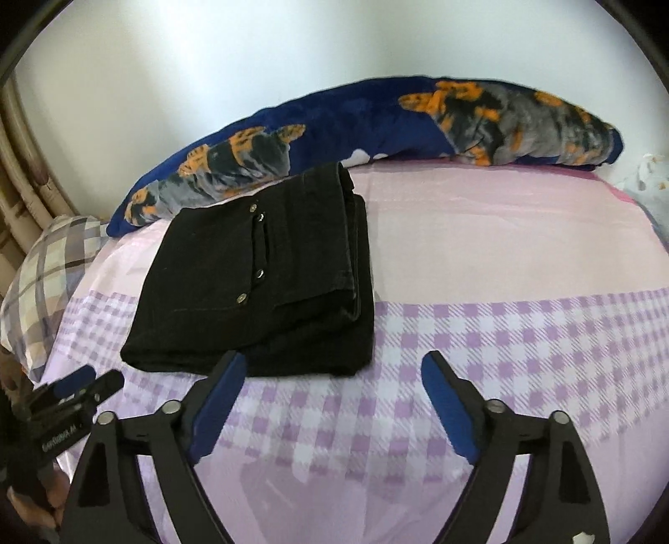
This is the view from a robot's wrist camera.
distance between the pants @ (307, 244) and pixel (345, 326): 72 mm
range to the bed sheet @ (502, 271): 202 mm
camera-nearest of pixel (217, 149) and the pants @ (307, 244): the pants @ (307, 244)
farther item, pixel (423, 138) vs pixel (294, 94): pixel (294, 94)
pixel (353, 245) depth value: 205 mm
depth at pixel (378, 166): 346 mm
